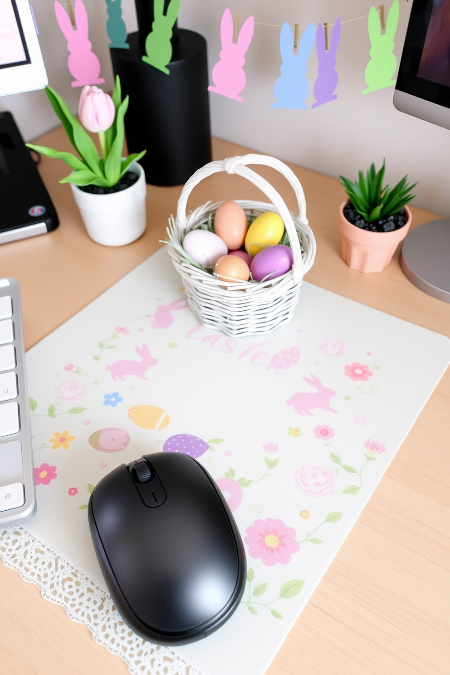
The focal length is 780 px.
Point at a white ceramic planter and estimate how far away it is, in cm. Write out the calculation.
Position in the image: (114, 212)
Endpoints: (85, 228), (146, 191)
Size in the image = sqrt((146 - 85)**2 + (228 - 191)**2) = 71 px
True size ~ 5.9 cm
Distance = focal length * true size / size in the image = 780 * 5.9 / 71 = 64.8 cm
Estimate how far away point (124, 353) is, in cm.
58.4
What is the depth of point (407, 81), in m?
0.555
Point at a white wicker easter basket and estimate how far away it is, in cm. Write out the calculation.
Position in the image: (244, 295)
Endpoints: (242, 335), (247, 154)
Size in the image = sqrt((247 - 242)**2 + (335 - 154)**2) = 181 px
True size ~ 13.1 cm
Distance = focal length * true size / size in the image = 780 * 13.1 / 181 = 56.5 cm
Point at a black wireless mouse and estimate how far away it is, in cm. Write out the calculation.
Position in the image: (167, 548)
Endpoints: (139, 459), (197, 638)
Size in the image = sqrt((197 - 139)**2 + (638 - 459)**2) = 188 px
True size ~ 10.6 cm
Distance = focal length * true size / size in the image = 780 * 10.6 / 188 = 44.0 cm
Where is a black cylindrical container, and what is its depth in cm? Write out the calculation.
Position in the image: (167, 108)
Endpoints: (174, 183), (178, 30)
Size in the image = sqrt((178 - 174)**2 + (183 - 30)**2) = 153 px
True size ~ 13.5 cm
Distance = focal length * true size / size in the image = 780 * 13.5 / 153 = 68.8 cm
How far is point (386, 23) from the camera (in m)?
0.567
